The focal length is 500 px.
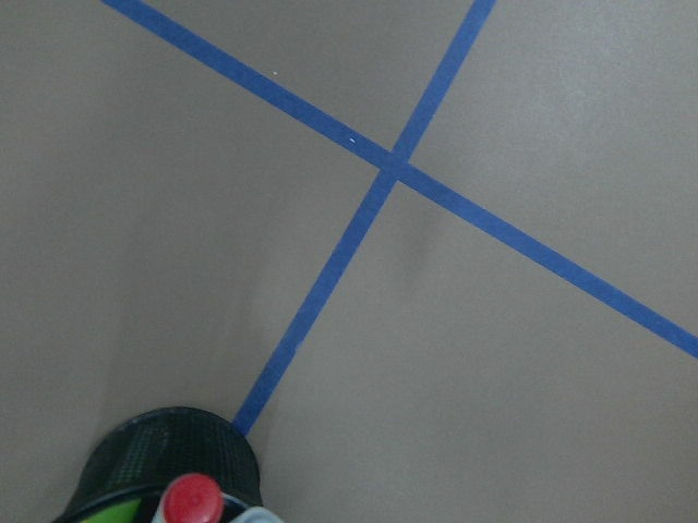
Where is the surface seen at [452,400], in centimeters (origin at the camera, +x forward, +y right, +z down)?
(26.2, 5.3, 7.3)

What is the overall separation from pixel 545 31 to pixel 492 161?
0.074 meters

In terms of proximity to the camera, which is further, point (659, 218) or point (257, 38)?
point (659, 218)

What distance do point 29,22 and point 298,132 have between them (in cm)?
13.5

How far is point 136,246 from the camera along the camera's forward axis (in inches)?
9.58

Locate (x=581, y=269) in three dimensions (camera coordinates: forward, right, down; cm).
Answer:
(26.7, 12.3, 0.5)

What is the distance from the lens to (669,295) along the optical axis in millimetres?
273

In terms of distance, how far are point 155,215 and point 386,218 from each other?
0.113m

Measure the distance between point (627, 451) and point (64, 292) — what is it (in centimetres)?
30.3

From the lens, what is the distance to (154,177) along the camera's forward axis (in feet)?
0.798

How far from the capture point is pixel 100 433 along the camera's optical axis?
0.244m

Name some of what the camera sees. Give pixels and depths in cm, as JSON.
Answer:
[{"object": "red cap", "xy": [194, 502], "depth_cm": 15.6}]

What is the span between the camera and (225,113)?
0.246 meters

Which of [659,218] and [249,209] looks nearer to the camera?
[249,209]

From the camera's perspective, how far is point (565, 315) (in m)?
0.267

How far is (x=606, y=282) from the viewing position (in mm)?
269

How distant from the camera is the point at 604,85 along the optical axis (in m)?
0.265
